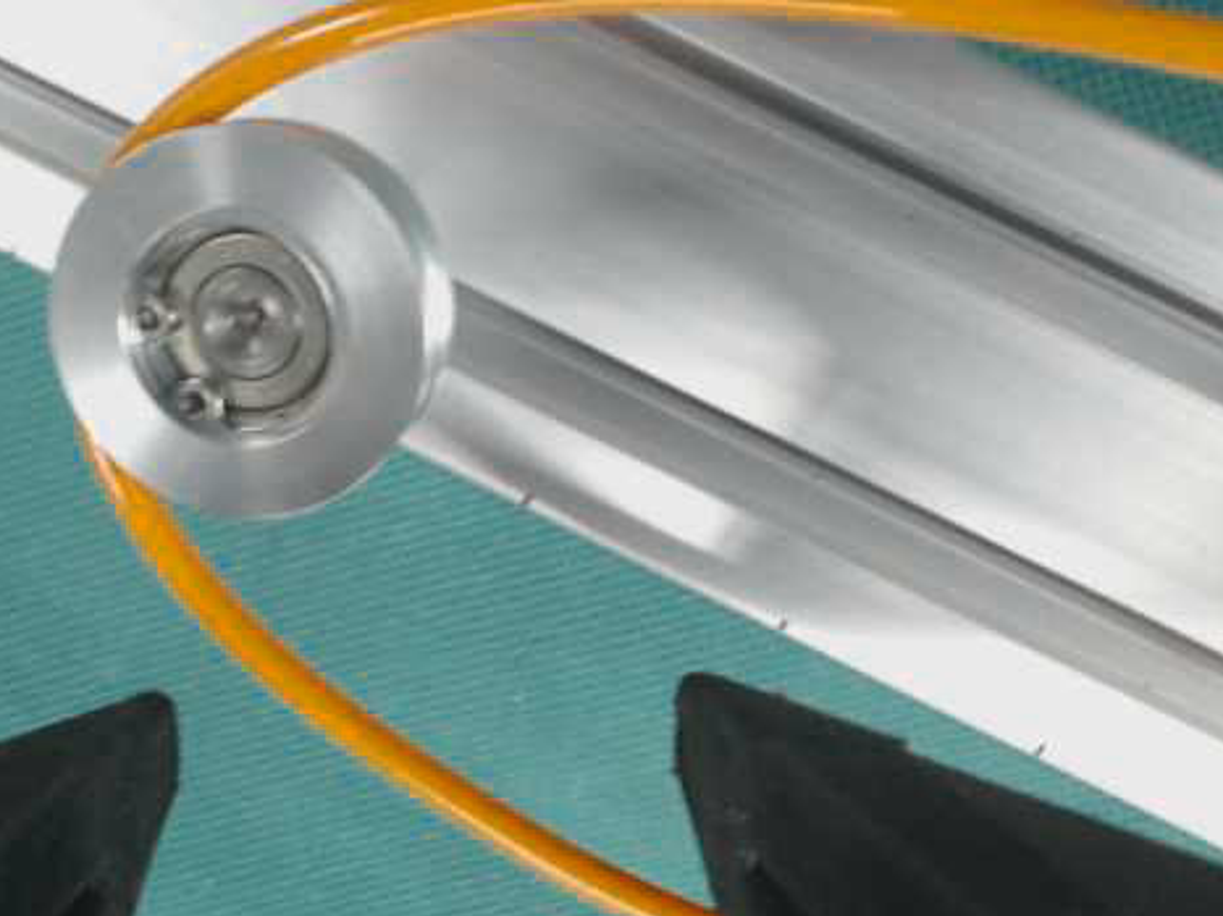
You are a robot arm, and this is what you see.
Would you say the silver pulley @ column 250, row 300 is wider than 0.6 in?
yes

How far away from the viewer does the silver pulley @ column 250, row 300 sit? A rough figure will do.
6 in

